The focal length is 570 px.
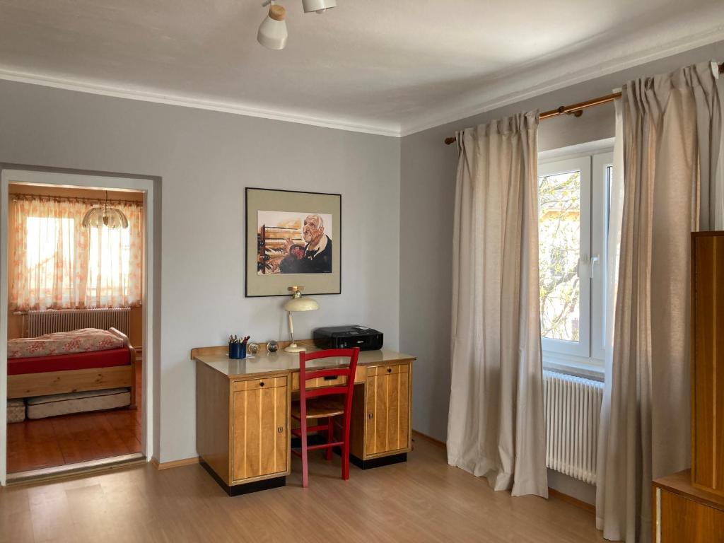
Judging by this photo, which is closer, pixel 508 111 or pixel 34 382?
pixel 508 111

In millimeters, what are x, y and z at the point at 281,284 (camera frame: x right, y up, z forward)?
(-611, -99, 4270)

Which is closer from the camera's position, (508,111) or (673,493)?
(673,493)

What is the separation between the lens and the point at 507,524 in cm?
305

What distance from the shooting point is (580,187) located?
3434mm

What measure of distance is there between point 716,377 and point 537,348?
123 centimetres

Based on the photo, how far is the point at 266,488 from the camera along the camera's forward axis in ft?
11.5

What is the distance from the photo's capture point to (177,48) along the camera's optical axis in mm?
2988

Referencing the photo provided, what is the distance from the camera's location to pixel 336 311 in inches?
179

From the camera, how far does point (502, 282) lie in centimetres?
359

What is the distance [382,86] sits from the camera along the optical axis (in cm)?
366

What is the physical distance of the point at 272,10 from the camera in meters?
2.23

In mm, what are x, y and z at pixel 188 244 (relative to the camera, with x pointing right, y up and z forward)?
(-1201, 183, 3916)

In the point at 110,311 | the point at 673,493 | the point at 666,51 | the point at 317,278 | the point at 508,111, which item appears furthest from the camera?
the point at 110,311

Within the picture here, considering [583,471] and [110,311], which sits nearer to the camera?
[583,471]

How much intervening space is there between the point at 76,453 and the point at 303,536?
85.0 inches

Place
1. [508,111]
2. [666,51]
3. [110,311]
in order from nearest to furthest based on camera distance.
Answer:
[666,51] < [508,111] < [110,311]

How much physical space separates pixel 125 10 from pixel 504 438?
3.08m

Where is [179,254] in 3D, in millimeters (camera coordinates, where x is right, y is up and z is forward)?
(-1254, 119, 3883)

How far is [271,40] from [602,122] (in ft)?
6.16

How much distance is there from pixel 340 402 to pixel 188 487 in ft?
3.62

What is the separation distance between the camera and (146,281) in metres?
3.98

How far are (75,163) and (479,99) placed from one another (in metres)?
2.67
